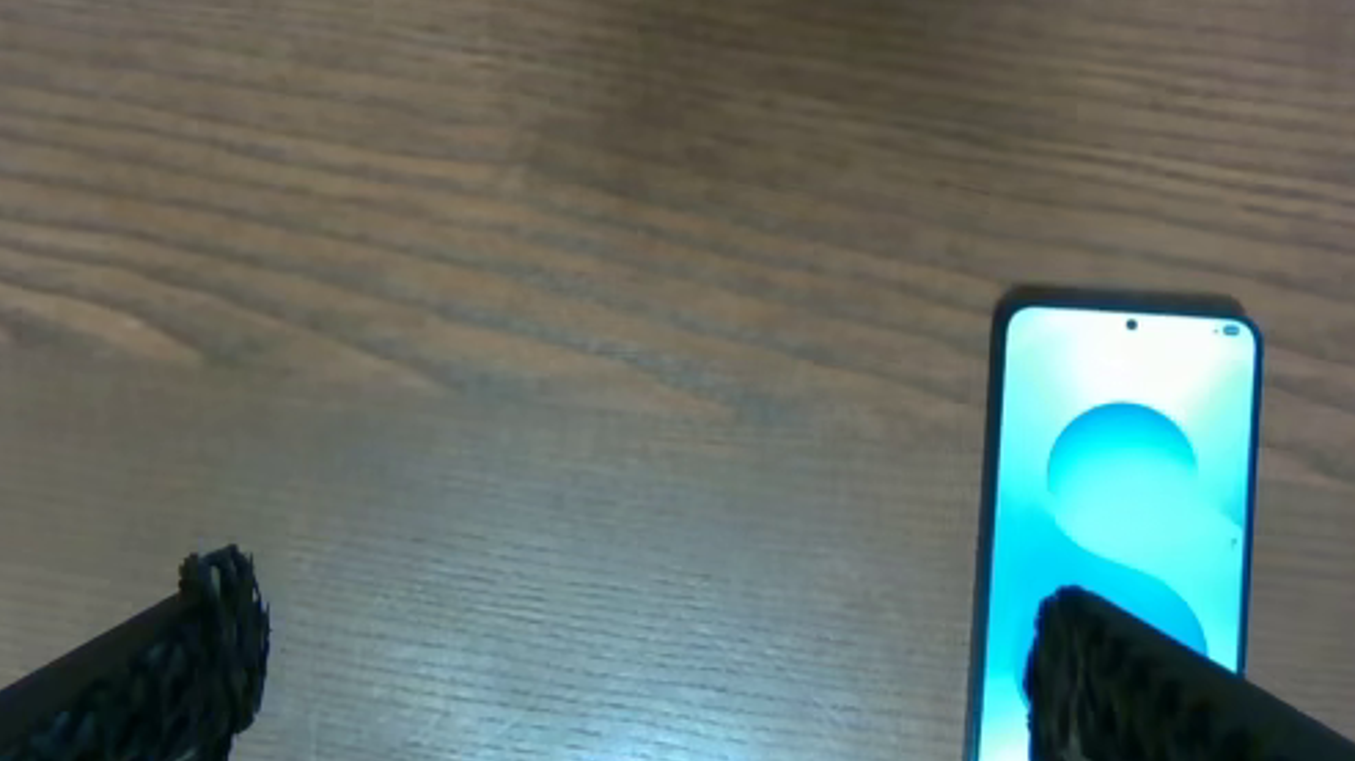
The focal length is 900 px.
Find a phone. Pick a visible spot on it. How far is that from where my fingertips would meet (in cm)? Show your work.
Where the fingertips would meet: at (635, 643), depth ≈ 9.5 cm
Phone: at (1122, 405), depth ≈ 25.7 cm
Forward = object depth - fingertip depth = 25.7 - 9.5 = 16.2 cm
Right of the fingertips ≈ 13.9 cm
Down from the fingertips ≈ -1.1 cm
Distance = √(forward² + right² + down²) = √(16.2² + 13.9² + (-1.1)²) = 21.4 cm
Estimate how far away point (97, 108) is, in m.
0.273
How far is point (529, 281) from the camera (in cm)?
27.0
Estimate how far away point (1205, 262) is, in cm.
26.6
